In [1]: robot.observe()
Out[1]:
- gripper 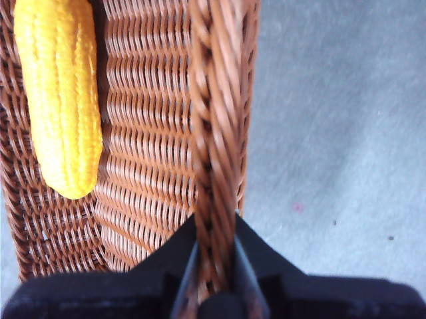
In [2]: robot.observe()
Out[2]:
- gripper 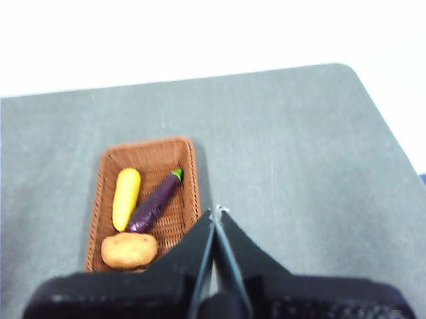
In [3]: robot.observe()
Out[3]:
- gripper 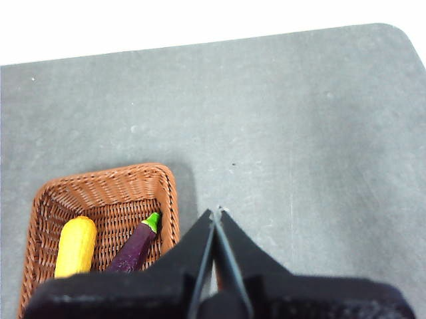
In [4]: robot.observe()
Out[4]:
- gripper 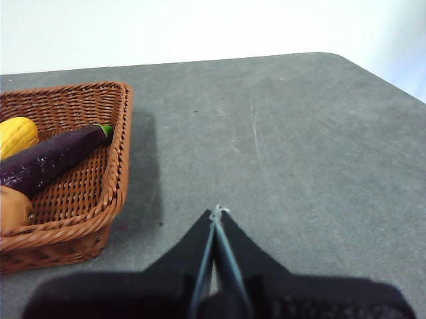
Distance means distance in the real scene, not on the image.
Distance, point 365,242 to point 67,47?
roughly 0.672 m
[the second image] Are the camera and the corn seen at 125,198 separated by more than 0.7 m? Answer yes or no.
no
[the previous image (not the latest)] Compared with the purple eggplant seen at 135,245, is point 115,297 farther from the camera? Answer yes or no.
no
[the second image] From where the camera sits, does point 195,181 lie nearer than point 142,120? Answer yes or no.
yes
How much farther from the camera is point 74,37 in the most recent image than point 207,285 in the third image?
0.539 m
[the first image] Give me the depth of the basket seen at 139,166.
roughly 0.199 m
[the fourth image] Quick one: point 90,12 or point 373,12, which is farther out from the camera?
point 373,12
